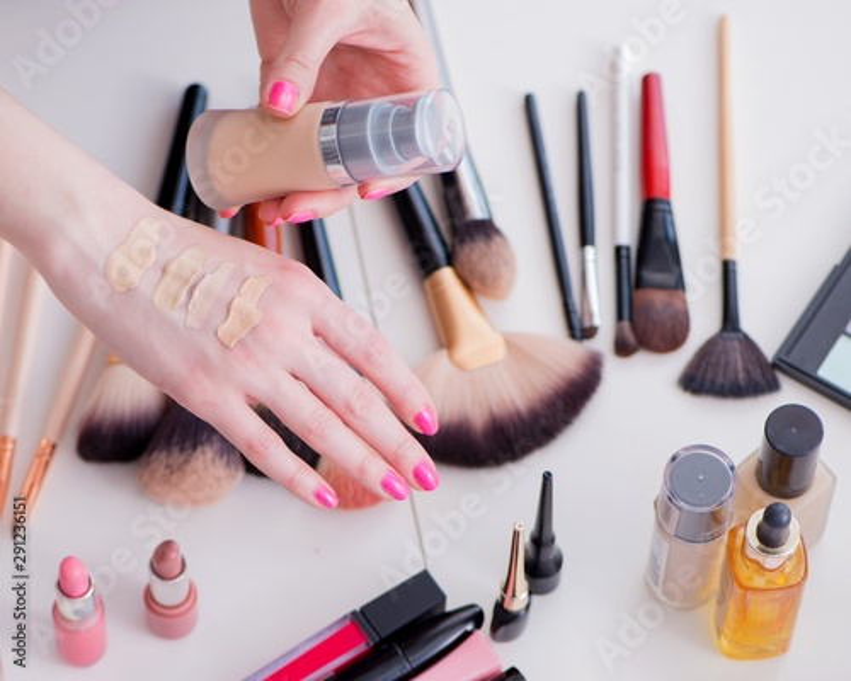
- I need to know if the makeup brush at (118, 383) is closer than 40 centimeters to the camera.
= no
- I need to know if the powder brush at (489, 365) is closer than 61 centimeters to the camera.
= no
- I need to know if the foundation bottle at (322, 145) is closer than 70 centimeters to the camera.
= no
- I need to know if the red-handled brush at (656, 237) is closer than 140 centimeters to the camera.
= yes
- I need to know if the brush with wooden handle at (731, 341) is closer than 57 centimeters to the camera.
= no
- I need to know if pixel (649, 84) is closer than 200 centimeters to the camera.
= yes
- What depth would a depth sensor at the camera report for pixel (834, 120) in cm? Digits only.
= 104.1
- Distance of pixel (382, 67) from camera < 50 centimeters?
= no
